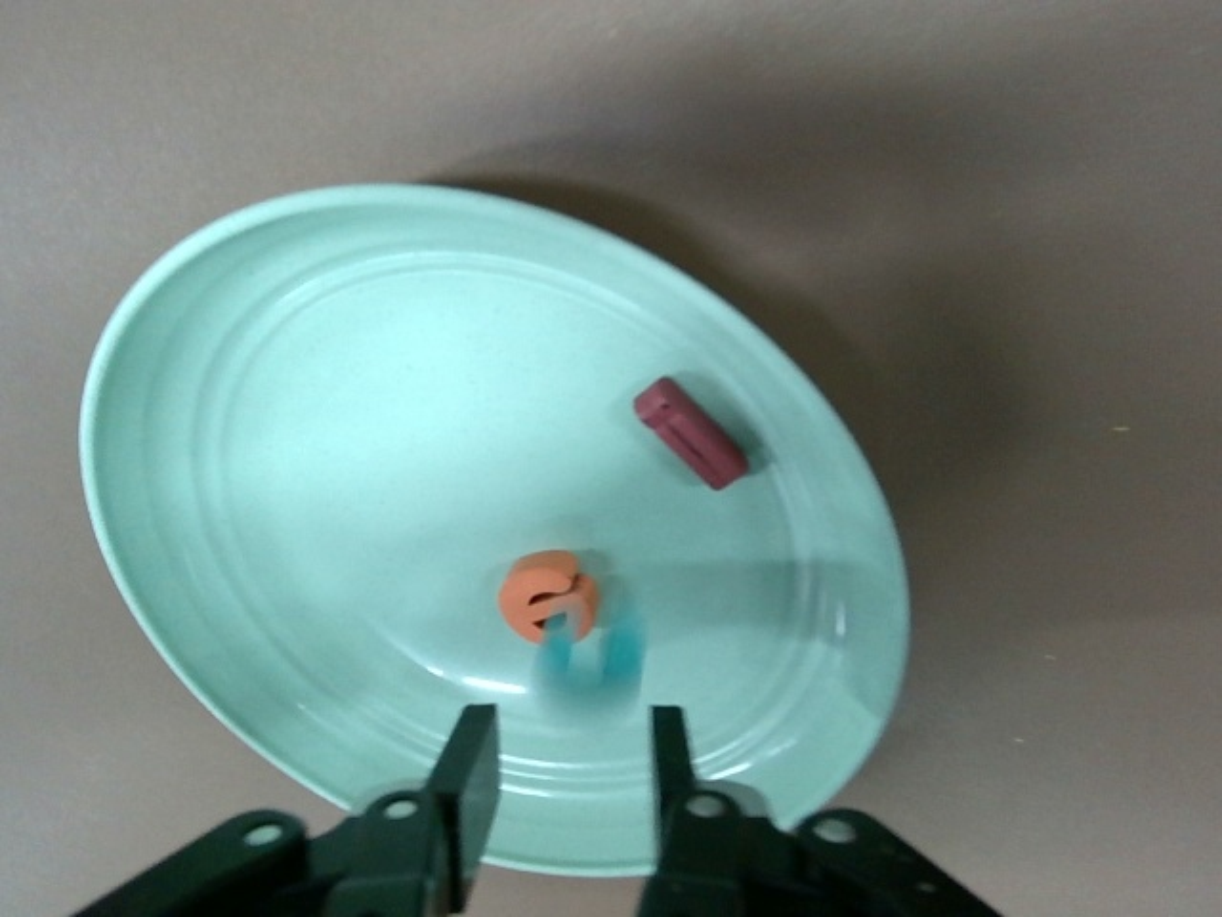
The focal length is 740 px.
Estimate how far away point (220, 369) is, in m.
0.165
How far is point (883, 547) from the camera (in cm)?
14.2
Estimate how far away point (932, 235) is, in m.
0.137
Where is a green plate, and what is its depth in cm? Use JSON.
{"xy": [289, 383], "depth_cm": 16.9}
